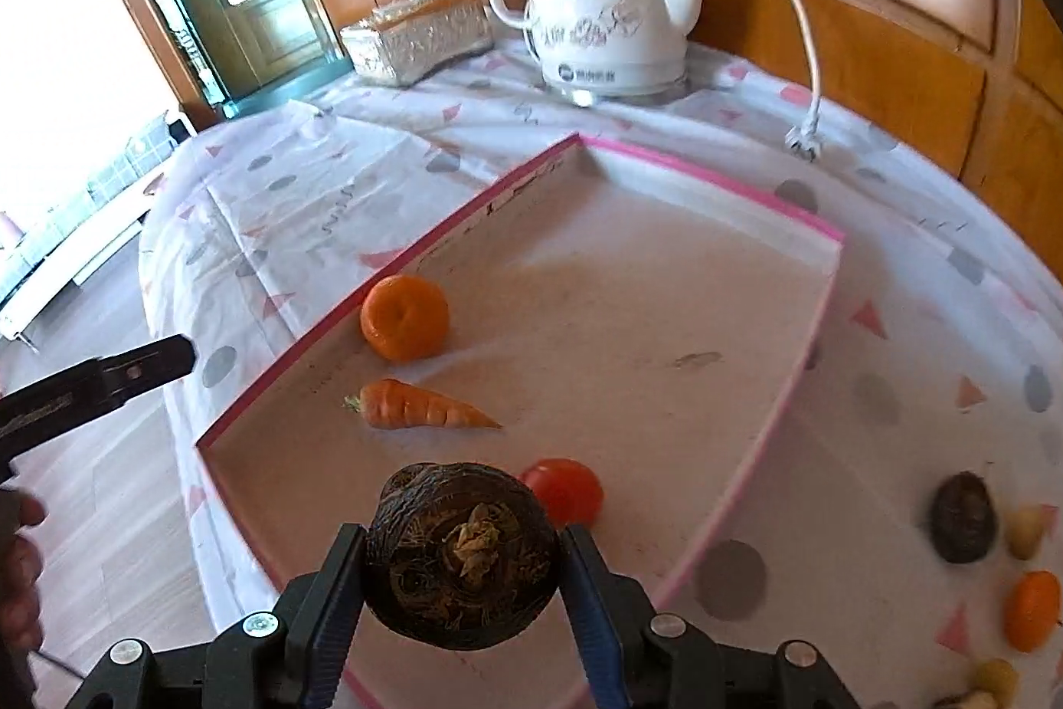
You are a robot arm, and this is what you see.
Input: In OpenGL-style texture coordinates with v = 0 at the bottom of the image, which has the greater v, the dark round fruit at pixel column 462, row 546 or the orange at pixel column 406, row 321?
Output: the orange
Input: If a fog effect that thickens with distance were added to this image, which of the dark round fruit at pixel column 462, row 546 or the orange at pixel column 406, row 321 would stay more clearly visible?
Output: the dark round fruit
Input: With y measured upward from the image's bottom edge, which of the dark round fruit at pixel column 462, row 546 or the orange at pixel column 406, row 321 comes first when sorting by y descending?
Output: the orange
Input: Stretching a string straight from the camera to each, which of the orange at pixel column 406, row 321 or the dark round fruit at pixel column 462, row 546 needs less string?
Output: the dark round fruit
